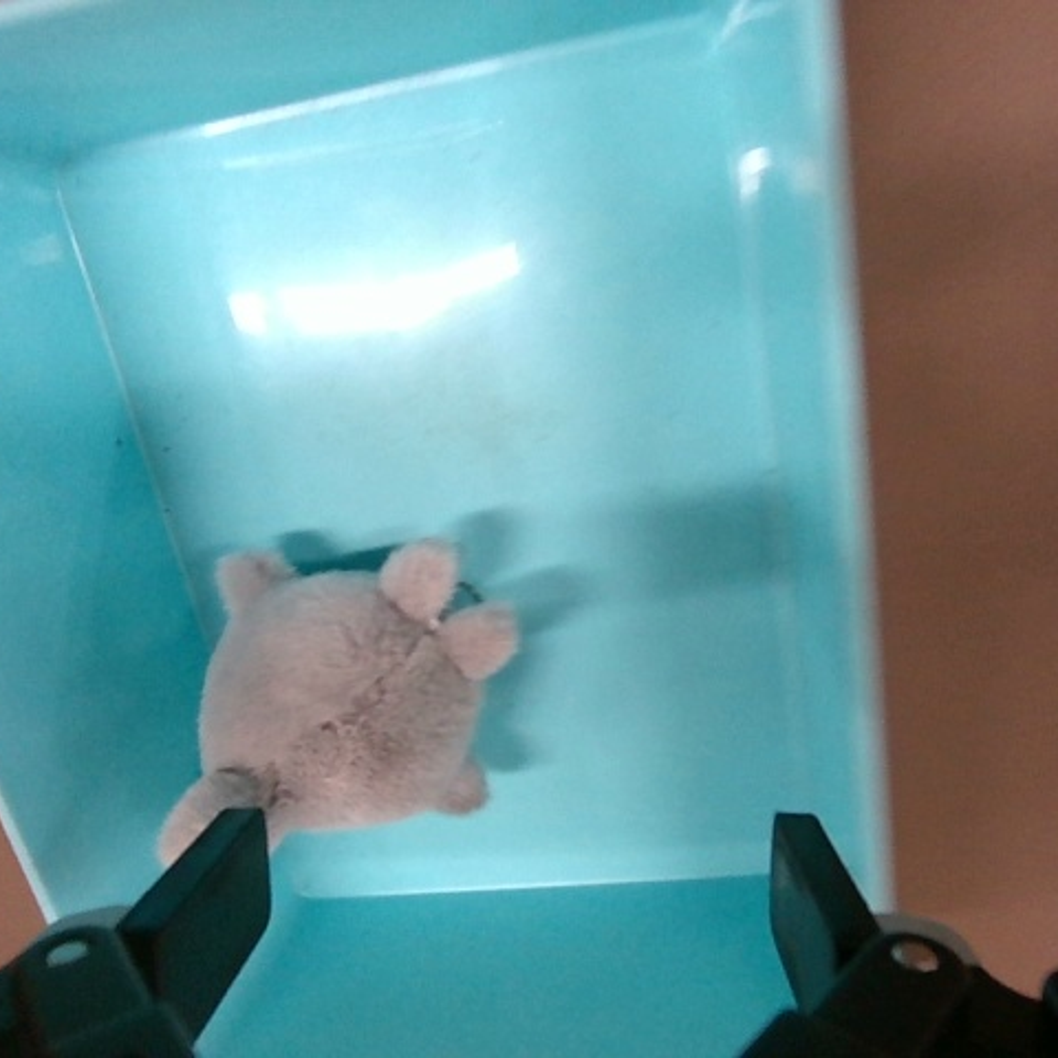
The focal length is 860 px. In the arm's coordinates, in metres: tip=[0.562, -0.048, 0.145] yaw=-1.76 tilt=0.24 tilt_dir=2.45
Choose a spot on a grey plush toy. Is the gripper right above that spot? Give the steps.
Grey plush toy: pixel (342, 693)
Going straight down, the gripper lands at: (591, 594)
Offset right in the image ≈ -0.070 m
Offset up in the image ≈ -0.010 m
Image right, in the arm's axes = (cos(yaw), sin(yaw)) = (cos(-1.76), sin(-1.76)) = (-0.188, -0.982)
Image up, in the arm's axes = (-sin(yaw), cos(yaw)) = (0.982, -0.188)
Move = offset right × image right + offset up × image up = -0.070 × (-0.188, -0.982) + (-0.010) × (0.982, -0.188) = (0.003, 0.071) m
New position = tip + move = (0.562, -0.048) + (0.003, 0.071) = (0.565, 0.023) m
Length of the move = √(0.003² + 0.071²) = 0.071 m
Lined up (within 0.02 m)? 0.071 ≥ 0.02, so no
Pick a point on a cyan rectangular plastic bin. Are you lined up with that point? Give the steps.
Cyan rectangular plastic bin: pixel (325, 281)
Going straight down, the gripper lands at: (591, 594)
Offset right in the image ≈ -0.086 m
Offset up in the image ≈ 0.108 m
Image right, in the arm's axes = (cos(yaw), sin(yaw)) = (cos(-1.76), sin(-1.76)) = (-0.188, -0.982)
Image up, in the arm's axes = (-sin(yaw), cos(yaw)) = (0.982, -0.188)
Move = offset right × image right + offset up × image up = -0.086 × (-0.188, -0.982) + 0.108 × (0.982, -0.188) = (0.122, 0.064) m
New position = tip + move = (0.562, -0.048) + (0.122, 0.064) = (0.684, 0.016) m
Length of the move = √(0.122² + 0.064²) = 0.138 m
Lined up (within 0.02 m)? 0.138 ≥ 0.02, so no
